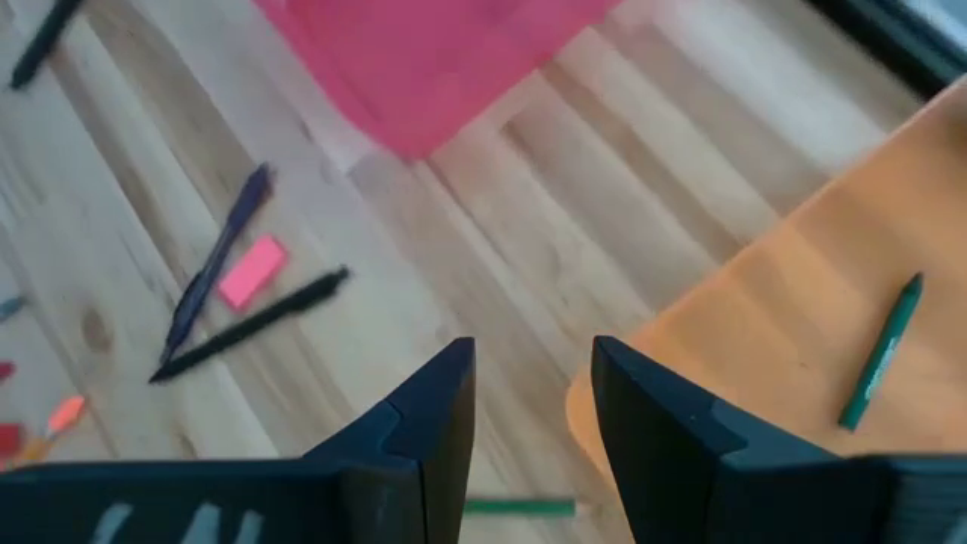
Lateral shift needed to align the end effector with the green crayon?
Answer: 18.4cm to the right
Moving forward 20cm along where it's aimed, does the hand stay short of the green crayon?
Answer: no
distance left right from fingers to the pink eraser?
Answer: 16.2cm to the left
